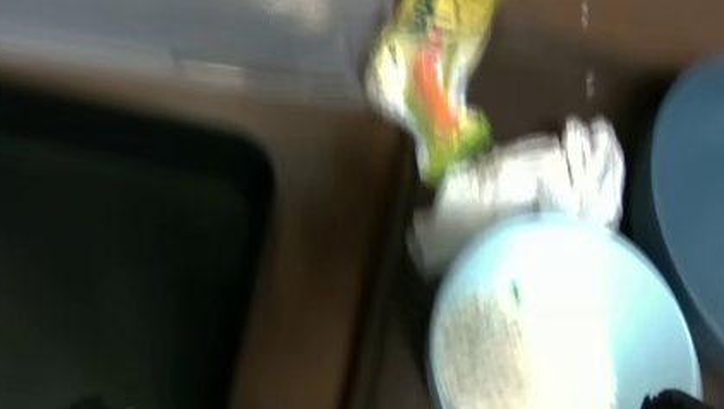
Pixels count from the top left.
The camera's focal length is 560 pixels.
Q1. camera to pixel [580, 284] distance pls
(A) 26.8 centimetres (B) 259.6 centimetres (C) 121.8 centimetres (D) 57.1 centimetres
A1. (A) 26.8 centimetres

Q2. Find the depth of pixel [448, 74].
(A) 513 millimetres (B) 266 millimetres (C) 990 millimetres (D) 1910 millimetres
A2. (B) 266 millimetres

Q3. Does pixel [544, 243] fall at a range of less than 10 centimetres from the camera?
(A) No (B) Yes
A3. (A) No

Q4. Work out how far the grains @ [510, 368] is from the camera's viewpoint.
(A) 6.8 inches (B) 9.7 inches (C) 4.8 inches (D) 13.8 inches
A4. (B) 9.7 inches

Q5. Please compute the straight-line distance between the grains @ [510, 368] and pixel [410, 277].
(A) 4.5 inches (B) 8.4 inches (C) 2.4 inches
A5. (C) 2.4 inches

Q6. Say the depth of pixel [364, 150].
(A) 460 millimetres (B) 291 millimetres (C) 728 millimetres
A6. (B) 291 millimetres

